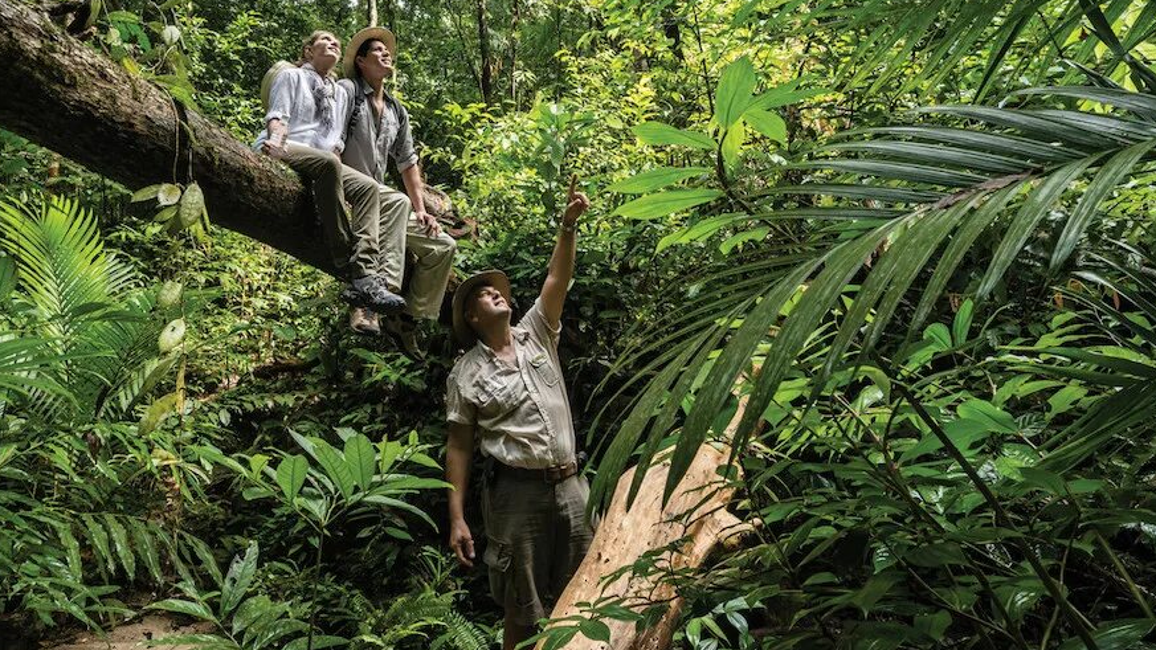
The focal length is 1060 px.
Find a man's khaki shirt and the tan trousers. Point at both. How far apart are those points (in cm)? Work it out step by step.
Man's khaki shirt: pixel (515, 397), depth: about 458.4 cm
Tan trousers: pixel (352, 215), depth: about 489.2 cm
Gap across the image: about 107.1 cm
Depth gap = 489.2 - 458.4 = 30.8 cm
Straight-line distance = sqrt(gap across the image^2 + depth gap^2) = sqrt(107.1^2 + 30.8^2) = 111.4 cm
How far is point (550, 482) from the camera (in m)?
4.563
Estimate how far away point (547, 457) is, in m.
4.482
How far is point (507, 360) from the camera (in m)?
4.704
